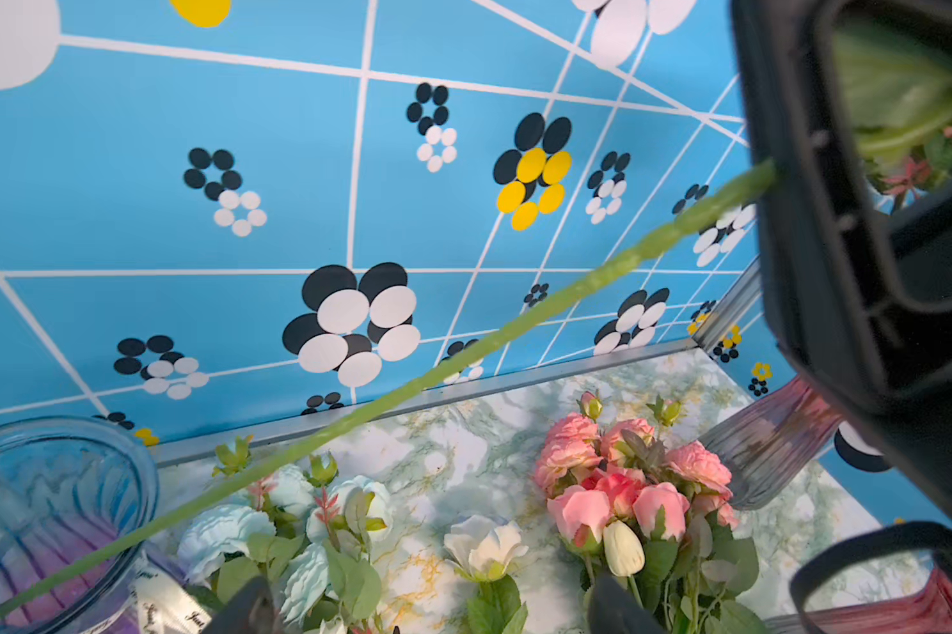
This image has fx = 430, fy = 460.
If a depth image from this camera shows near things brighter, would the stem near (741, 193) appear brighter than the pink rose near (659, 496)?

Yes

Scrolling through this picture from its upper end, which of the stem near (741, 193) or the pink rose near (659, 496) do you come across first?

The stem

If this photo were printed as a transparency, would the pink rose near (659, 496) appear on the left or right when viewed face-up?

Right

